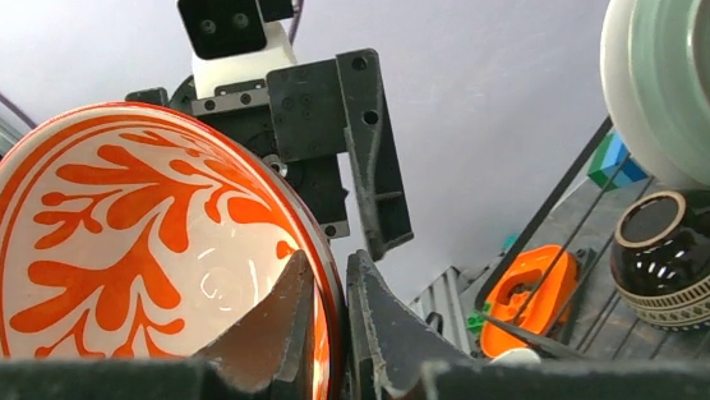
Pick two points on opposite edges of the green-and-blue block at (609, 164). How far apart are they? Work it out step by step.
Actual size ≈ 5.3 cm
Opposite edges: (597, 148), (625, 185)
Apparent size = √((625 - 597)² + (185 - 148)²) = 46 px
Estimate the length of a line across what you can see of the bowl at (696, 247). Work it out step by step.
Actual size ≈ 9.6 cm
Opposite edges: (694, 191), (694, 327)
Apparent size = 327 - 191 = 136 px
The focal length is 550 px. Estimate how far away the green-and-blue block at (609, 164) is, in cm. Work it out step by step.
Distance from the camera = focal length · actual size / apparent size = 550 · 5.3 / 46 = 63.4 cm
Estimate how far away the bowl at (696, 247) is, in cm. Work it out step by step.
Distance from the camera = focal length · actual size / apparent size = 550 · 9.6 / 136 = 38.8 cm
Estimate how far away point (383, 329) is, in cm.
9.0
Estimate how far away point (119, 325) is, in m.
0.181
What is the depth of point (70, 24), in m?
0.749
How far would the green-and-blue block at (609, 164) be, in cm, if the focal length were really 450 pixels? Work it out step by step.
Distance from the camera = focal length · actual size / apparent size = 450 · 5.3 / 46 = 51.8 cm
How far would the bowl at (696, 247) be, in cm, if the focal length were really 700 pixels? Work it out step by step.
Distance from the camera = focal length · actual size / apparent size = 700 · 9.6 / 136 = 49.4 cm
